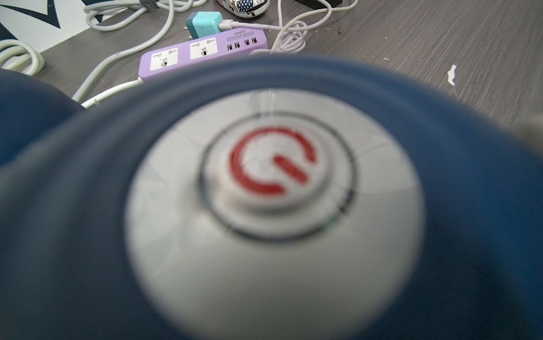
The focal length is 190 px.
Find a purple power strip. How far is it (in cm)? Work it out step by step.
Location: (236, 41)
Endpoints: (139, 67), (265, 35)
Span in the image = √((265 - 139)² + (67 - 35)²) = 130 px
True span ≈ 15.2 cm
Distance = focal length × true span / span in the image = 190 × 15.2 / 130 = 22.2 cm
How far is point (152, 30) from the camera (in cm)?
32.6
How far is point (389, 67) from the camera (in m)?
0.23
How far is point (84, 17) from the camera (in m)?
0.38
